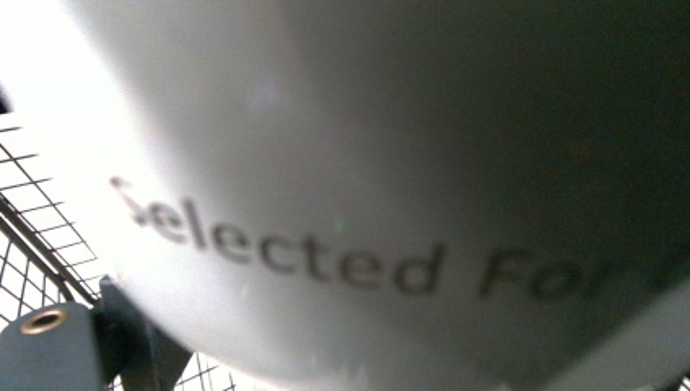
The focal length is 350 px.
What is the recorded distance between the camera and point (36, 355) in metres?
0.061

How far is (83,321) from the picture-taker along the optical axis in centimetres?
6.8

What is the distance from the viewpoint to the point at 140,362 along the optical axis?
0.076 m

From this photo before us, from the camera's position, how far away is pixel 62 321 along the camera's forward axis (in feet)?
0.223

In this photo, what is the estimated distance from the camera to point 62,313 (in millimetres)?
70
